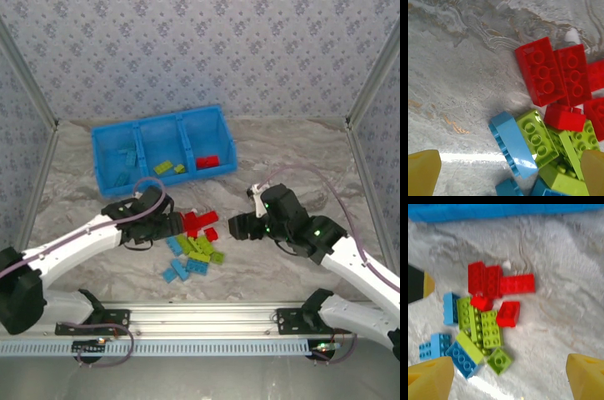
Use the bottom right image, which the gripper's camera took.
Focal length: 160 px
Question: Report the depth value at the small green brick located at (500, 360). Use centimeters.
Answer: about 26.2cm

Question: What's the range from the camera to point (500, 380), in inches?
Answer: about 10.6in

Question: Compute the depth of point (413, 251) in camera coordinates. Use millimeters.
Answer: about 432mm

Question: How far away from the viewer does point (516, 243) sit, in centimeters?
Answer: about 33.5cm

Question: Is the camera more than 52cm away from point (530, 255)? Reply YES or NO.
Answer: NO

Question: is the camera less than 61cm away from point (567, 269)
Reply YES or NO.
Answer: YES

